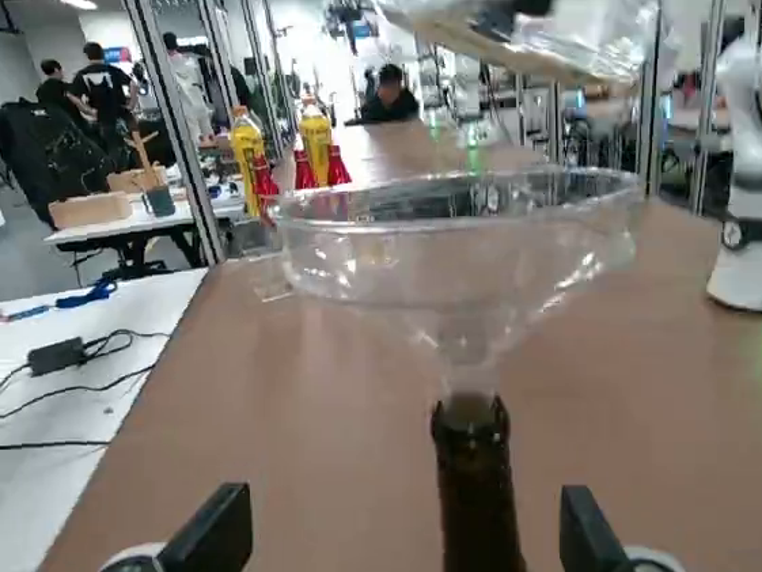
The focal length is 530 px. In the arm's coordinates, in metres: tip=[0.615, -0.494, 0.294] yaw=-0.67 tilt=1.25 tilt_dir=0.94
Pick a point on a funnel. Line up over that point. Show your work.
Funnel: pixel (457, 254)
Going straight down, the gripper lands: below the image
Error right in the image ≈ 0.022 m
Error up in the image ≈ 0.019 m
Image right, in the arm's axes = (cos(yaw), sin(yaw)) = (cos(-0.67), sin(-0.67)) = (0.784, -0.621)
Image up, in the arm's axes = (-sin(yaw), cos(yaw)) = (0.621, 0.784)
Move = error right × image right + error up × image up = 0.022 × (0.784, -0.621) + 0.019 × (0.621, 0.784) = (0.029, 0.001) m
Target = tip + move = (0.615, -0.494) + (0.029, 0.001) = (0.644, -0.493) m
Distance to move = √(0.029² + 0.001²) = 0.029 m
Already lined up (within 0.02 m)? 0.029 ≥ 0.02, so no
